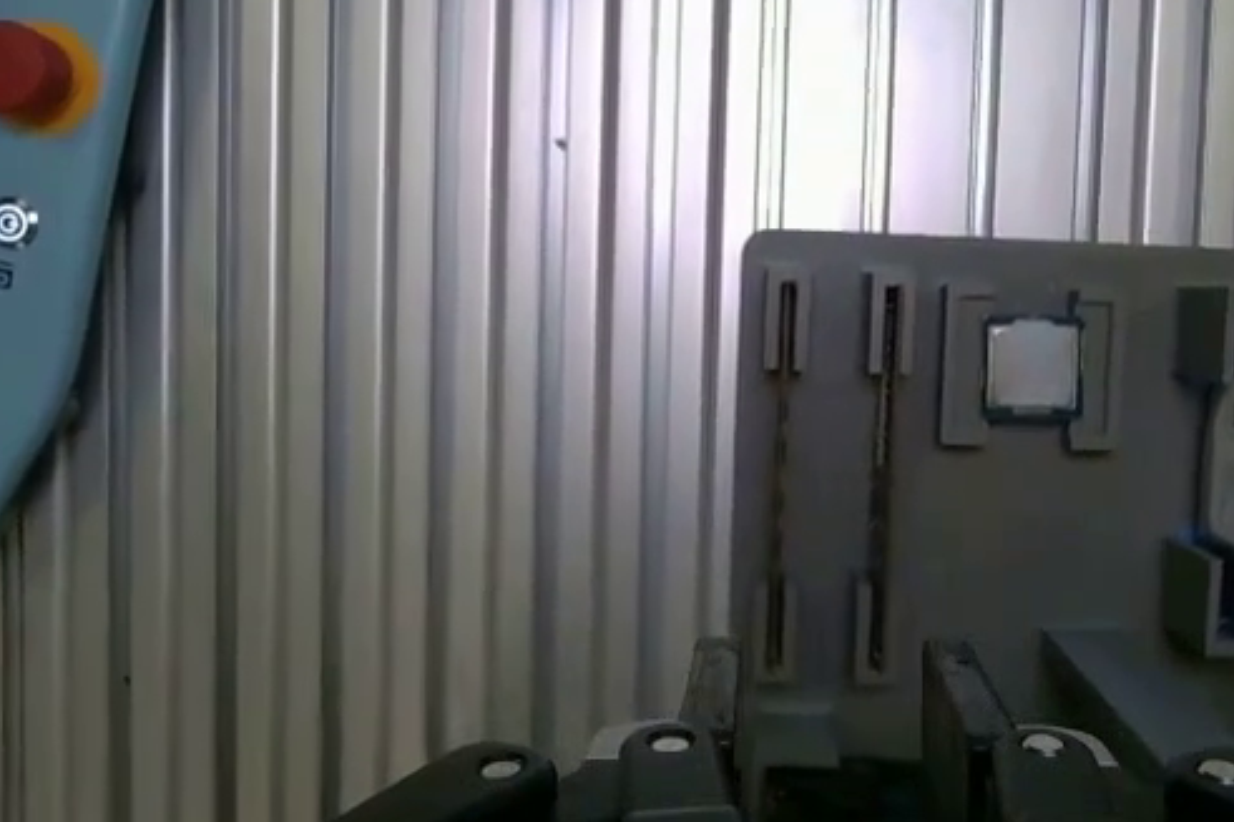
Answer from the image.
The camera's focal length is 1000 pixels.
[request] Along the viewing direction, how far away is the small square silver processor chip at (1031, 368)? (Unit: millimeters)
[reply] 351 millimeters
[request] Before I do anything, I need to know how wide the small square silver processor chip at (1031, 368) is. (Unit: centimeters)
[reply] 3.3 centimeters
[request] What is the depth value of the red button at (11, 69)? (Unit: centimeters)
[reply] 31.1 centimeters
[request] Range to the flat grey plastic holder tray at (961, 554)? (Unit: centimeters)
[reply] 36.5 centimeters
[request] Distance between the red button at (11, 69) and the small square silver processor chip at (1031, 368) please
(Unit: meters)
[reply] 0.349 meters
